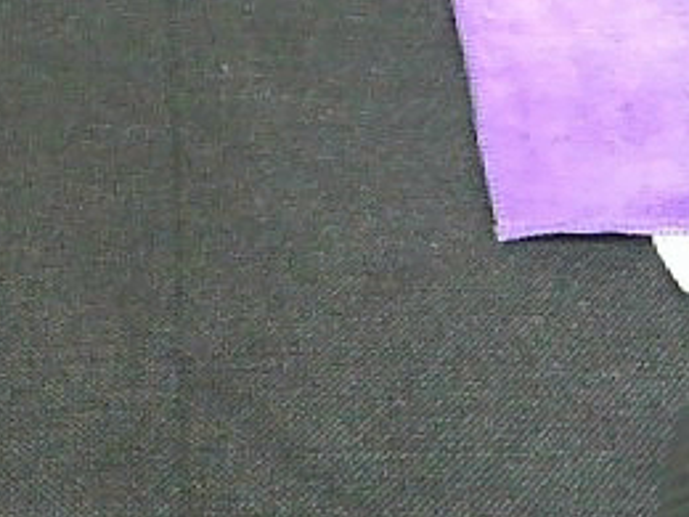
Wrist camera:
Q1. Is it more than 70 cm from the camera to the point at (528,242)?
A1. no

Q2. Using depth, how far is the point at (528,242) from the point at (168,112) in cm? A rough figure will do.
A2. 11

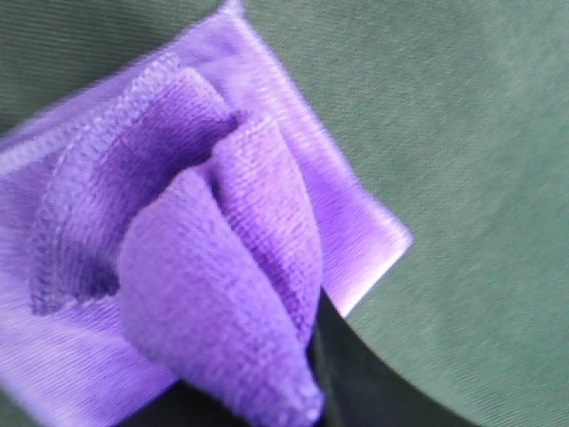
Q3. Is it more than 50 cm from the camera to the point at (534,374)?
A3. no

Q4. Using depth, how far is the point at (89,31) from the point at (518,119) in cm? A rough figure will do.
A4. 23

